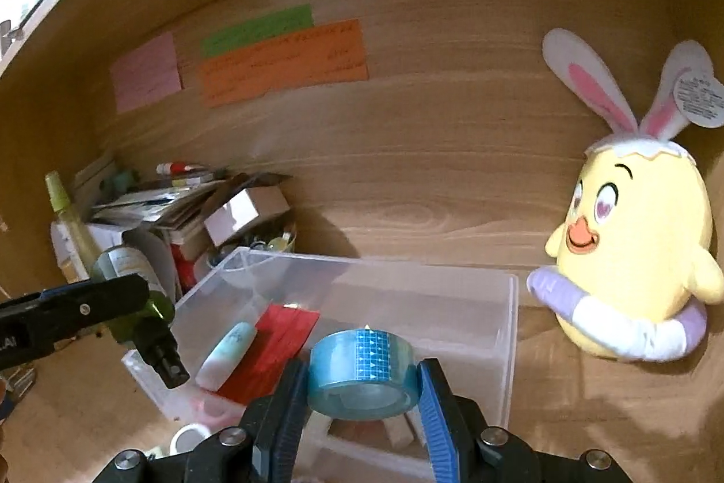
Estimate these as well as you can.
Find the true width of the blue tape roll. Tell me briefly.

0.035 metres or so.

When you look at this picture and think about how far things are from the camera, which would you say is nearer, the blue tape roll or the red card? Tell me briefly.

The blue tape roll, by the look of it.

What distance is there between the pale tube at (224, 354) and the blue tape roll at (362, 374)? Answer in a sentence.

It's about 0.188 metres.

